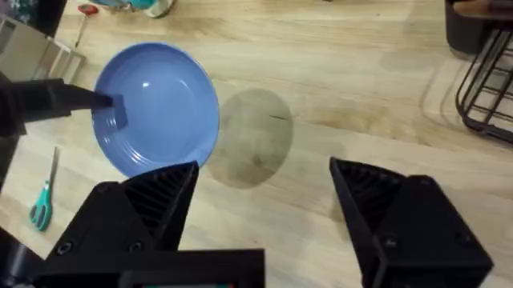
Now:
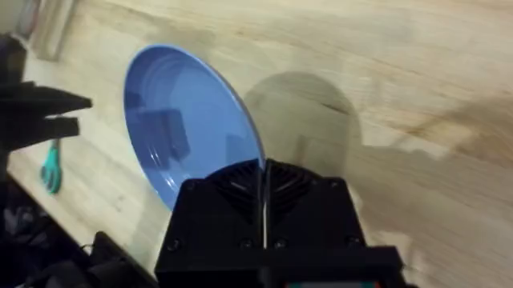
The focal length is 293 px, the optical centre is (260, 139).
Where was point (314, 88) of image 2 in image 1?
[265, 106]
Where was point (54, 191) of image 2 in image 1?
[43, 228]
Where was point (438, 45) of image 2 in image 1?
[336, 70]
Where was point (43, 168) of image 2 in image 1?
[34, 207]
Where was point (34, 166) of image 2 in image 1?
[24, 208]
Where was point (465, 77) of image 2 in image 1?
[354, 86]
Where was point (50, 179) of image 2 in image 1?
[41, 216]
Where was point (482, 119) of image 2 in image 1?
[367, 110]
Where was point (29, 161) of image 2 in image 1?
[18, 205]
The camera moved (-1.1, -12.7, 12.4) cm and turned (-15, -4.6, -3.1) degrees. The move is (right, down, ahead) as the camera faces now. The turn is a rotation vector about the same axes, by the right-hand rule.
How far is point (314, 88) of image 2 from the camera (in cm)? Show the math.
Match in image 1: (265, 106)
Lens distortion: small
With the camera's turn undone = (265, 106) rotated by (15, 4.6, 3.1) degrees = (294, 25)
Disparity in y = 25 − 88 = -63 px
Pixels from centre = 25 − 139 = -114 px
Depth = (focal length × move down − pixels from centre × move ahead) ÷ disparity = (293 × (-12.7) − (-114) × 12.4) ÷ (-63) = (-3721.1 − (-1413.6)) ÷ (-63) = -2307.5 ÷ (-63) = 36.6 cm
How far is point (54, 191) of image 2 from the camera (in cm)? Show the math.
Match in image 1: (43, 228)
Lens distortion: small
With the camera's turn undone = (43, 228) rotated by (15, 4.6, 3.1) degrees = (82, 136)
Disparity in y = 136 − 191 = -55 px
Pixels from centre = 136 − 139 = -3 px
Depth = (focal length × move down − pixels from centre × move ahead) ÷ disparity = (293 × (-12.7) − (-3) × 12.4) ÷ (-55) = (-3721.1 − (-37.2)) ÷ (-55) = -3683.9 ÷ (-55) = 67.0 cm
